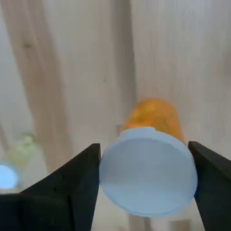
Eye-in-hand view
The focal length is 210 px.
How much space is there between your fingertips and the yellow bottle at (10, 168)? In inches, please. 5.2 inches
